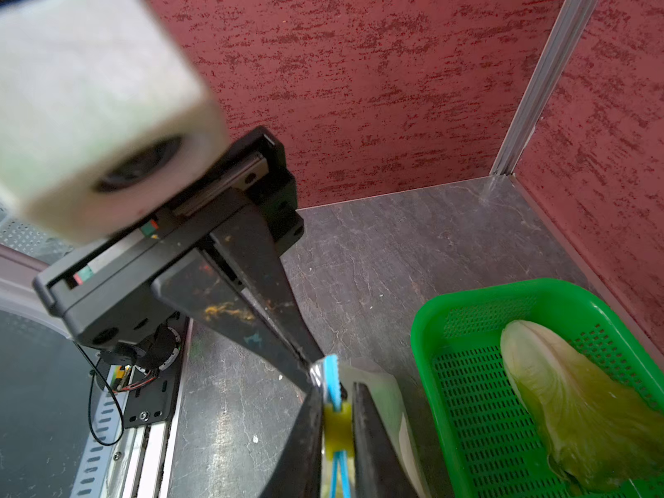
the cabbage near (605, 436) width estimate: 4 inches.
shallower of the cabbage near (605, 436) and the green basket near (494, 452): The cabbage.
